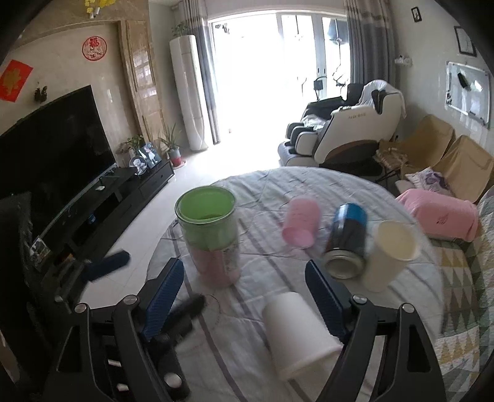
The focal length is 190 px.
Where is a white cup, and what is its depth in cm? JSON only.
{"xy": [296, 332], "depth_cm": 14.2}
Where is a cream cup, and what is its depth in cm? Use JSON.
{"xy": [392, 254], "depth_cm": 16.1}
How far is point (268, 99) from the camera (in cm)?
249.6
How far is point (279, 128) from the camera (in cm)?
270.0
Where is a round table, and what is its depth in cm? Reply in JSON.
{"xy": [247, 365], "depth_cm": 16.4}
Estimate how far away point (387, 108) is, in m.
1.175
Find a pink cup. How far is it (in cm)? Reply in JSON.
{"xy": [301, 223], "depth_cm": 26.8}
